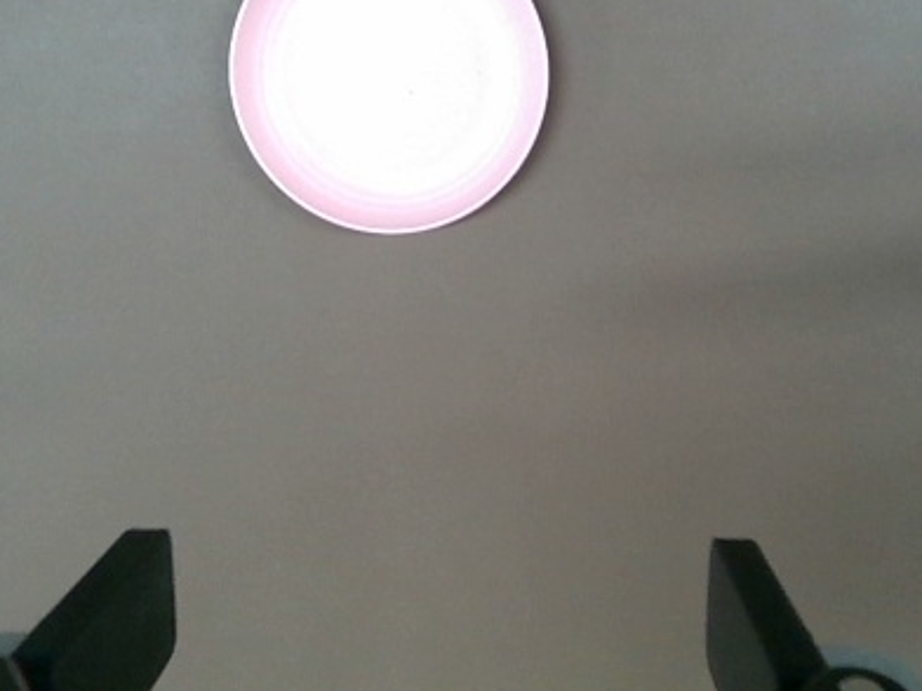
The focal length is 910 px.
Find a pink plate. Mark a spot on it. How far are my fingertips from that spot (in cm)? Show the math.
Where the fingertips would meet: at (441, 592), depth ~ 16.4 cm
Pink plate: at (389, 71), depth ~ 57.9 cm
Ahead = object depth - fingertip depth = 57.9 - 16.4 = 41.5 cm
Right of the fingertips ~ -5.9 cm
Down from the fingertips ~ -17.4 cm
Straight-line distance = sqrt(ahead**2 + right**2 + down**2) = sqrt(41.5**2 + (-5.9)**2 + (-17.4)**2) = 45.4 cm
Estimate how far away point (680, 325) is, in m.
0.615
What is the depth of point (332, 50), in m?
0.575
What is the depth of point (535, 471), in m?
0.632
